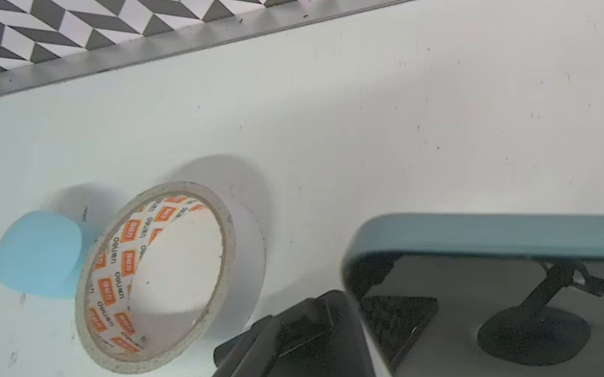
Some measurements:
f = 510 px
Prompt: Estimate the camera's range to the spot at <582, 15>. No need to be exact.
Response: 0.25 m

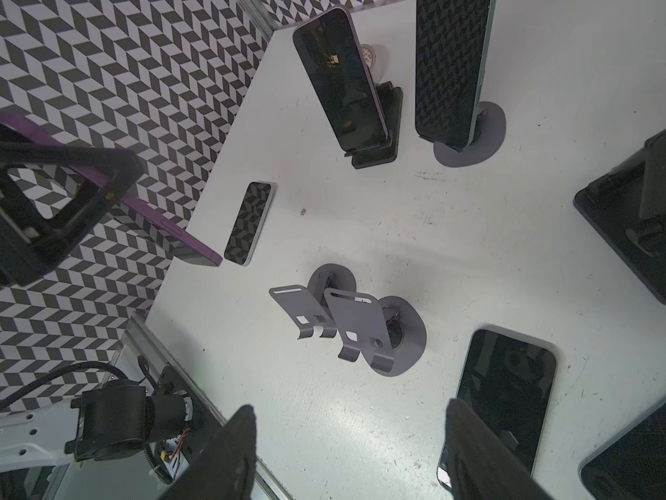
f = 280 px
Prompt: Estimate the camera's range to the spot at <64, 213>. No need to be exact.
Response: 0.17 m

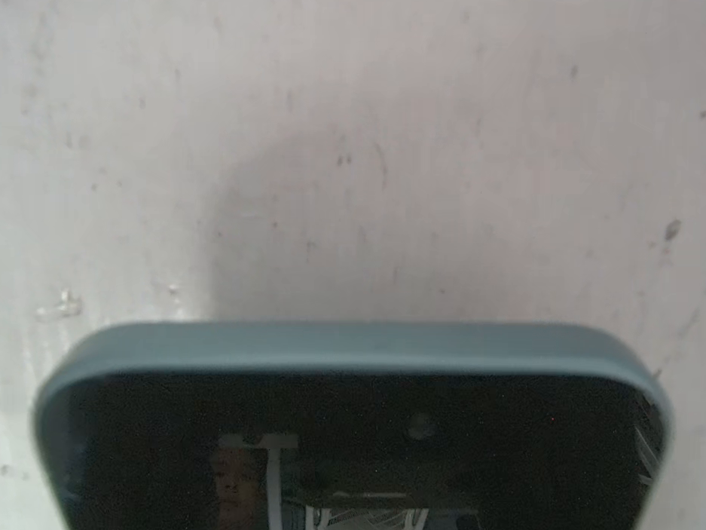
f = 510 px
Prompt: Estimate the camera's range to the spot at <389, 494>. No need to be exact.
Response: 0.09 m

